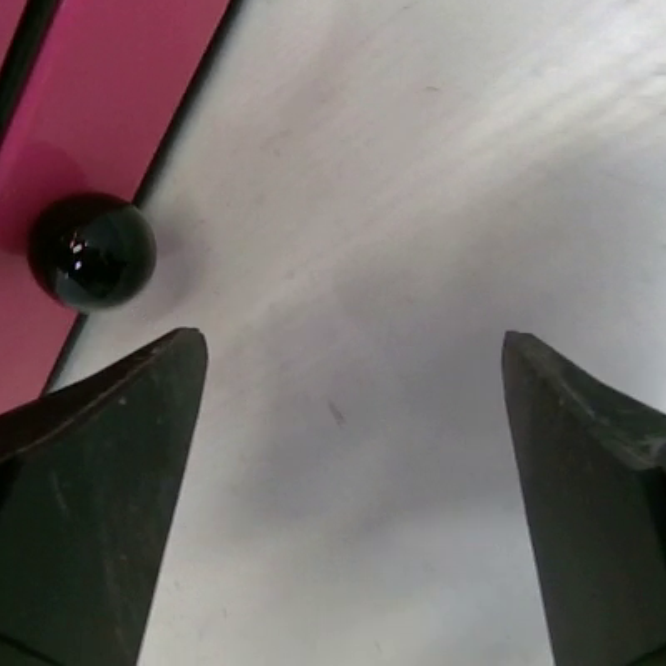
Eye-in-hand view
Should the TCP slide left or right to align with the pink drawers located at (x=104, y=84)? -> Left, judging by the image.
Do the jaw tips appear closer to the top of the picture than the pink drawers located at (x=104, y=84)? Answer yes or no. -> No.
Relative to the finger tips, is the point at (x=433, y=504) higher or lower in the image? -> The point at (x=433, y=504) is lower in the image.
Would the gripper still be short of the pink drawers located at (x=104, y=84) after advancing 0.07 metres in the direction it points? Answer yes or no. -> No
